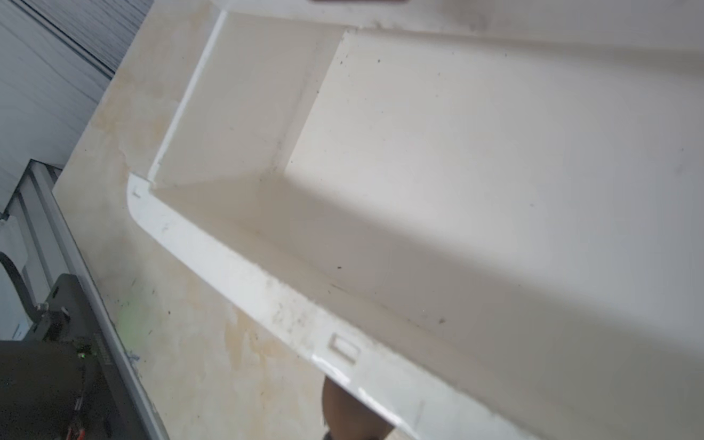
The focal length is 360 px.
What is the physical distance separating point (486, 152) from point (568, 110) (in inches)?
1.10

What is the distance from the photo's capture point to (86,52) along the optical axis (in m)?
0.412

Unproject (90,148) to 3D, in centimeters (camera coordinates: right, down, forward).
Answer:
(-27.4, -6.9, 37.6)

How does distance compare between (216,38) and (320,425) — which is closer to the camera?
(216,38)

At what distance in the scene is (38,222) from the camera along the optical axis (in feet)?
1.261

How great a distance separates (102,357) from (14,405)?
49mm

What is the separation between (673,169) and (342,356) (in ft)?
0.349

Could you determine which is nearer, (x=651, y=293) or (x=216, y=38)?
(x=651, y=293)

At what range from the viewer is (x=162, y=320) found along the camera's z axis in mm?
249

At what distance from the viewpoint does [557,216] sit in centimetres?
11.7

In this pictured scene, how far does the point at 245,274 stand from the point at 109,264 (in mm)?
267

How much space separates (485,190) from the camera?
0.130 m

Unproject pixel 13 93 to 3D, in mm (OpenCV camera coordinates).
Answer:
(-371, -130, 394)

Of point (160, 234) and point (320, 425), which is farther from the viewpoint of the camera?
point (320, 425)

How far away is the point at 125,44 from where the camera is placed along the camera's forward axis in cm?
42.7

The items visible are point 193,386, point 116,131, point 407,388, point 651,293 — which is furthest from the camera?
point 116,131

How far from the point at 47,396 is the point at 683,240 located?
0.335 meters

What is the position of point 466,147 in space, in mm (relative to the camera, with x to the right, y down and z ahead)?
(43, -25, 136)

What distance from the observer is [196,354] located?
0.225 m

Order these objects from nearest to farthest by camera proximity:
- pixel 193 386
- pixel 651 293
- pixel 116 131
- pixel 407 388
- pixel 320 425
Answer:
1. pixel 407 388
2. pixel 651 293
3. pixel 320 425
4. pixel 193 386
5. pixel 116 131

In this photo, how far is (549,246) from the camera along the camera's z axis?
116mm

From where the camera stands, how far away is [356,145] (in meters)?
0.164

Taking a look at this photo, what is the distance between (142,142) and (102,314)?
143mm
